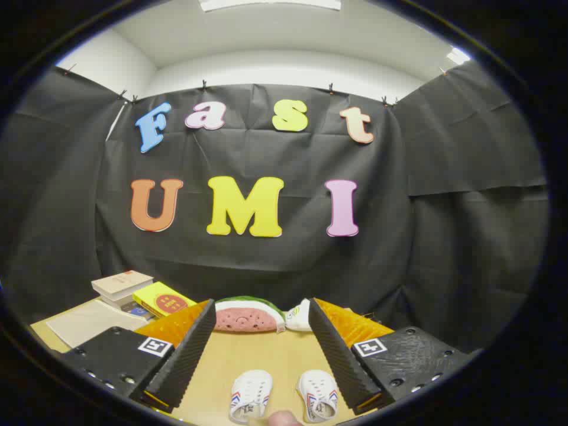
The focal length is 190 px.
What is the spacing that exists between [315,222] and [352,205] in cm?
22.0

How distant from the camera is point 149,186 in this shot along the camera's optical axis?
0.888 meters

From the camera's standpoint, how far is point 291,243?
89.1 cm

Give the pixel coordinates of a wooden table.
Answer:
(246,361)

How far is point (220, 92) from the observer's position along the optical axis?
3.178ft

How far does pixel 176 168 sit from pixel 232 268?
0.688 metres

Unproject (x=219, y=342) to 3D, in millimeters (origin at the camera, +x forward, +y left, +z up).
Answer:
(455, 201, -486)

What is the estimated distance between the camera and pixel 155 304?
49.9cm

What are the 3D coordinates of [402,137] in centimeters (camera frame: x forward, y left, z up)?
(94.6, -76.7, 55.0)

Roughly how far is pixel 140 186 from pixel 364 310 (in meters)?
1.536

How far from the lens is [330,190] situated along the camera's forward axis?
36.62 inches

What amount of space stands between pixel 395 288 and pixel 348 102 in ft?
4.421

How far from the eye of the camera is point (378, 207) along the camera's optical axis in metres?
0.935

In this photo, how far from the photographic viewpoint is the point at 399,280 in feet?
2.851

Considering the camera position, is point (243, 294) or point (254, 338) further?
point (243, 294)

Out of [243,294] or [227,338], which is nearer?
[227,338]

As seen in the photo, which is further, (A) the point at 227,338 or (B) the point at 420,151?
(B) the point at 420,151

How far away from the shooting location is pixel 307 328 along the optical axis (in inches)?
20.81
